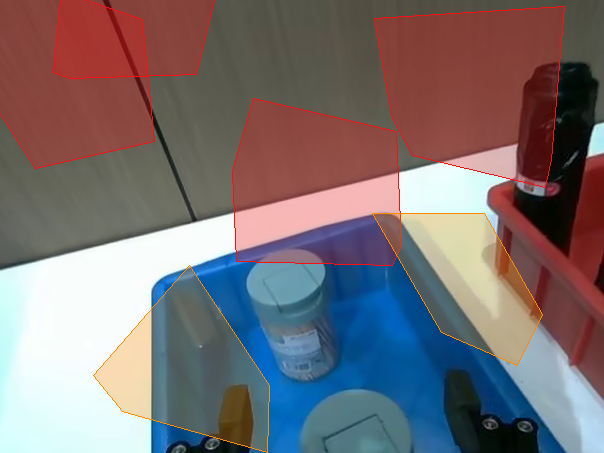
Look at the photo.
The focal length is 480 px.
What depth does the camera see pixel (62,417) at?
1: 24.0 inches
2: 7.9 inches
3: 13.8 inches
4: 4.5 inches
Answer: 3
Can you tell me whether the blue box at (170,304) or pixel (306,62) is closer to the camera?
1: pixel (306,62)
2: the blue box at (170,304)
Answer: 2
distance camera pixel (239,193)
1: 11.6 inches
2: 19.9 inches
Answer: 2
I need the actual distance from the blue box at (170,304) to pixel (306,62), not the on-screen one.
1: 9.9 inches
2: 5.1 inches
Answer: 1
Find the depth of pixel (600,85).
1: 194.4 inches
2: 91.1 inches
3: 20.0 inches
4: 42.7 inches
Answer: 3
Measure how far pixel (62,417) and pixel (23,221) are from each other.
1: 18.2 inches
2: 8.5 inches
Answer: 2
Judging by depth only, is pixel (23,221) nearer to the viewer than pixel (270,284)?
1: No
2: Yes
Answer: 1
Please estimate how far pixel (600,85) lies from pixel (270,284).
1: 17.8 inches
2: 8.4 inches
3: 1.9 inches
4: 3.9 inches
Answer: 1
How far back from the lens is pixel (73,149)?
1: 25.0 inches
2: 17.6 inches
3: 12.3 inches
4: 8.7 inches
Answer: 2
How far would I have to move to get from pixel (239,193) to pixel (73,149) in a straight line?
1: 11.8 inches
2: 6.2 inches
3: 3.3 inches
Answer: 2
